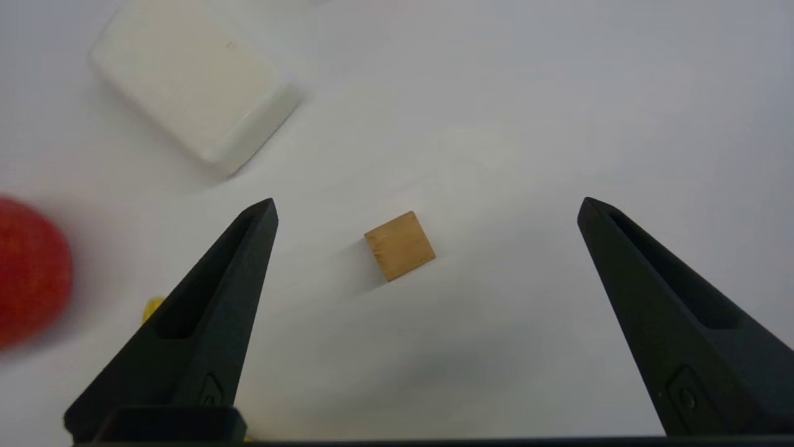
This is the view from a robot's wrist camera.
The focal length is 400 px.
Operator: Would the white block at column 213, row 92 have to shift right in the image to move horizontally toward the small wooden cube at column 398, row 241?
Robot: yes
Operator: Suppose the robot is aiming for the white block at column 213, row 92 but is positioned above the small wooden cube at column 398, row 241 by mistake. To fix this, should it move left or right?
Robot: left
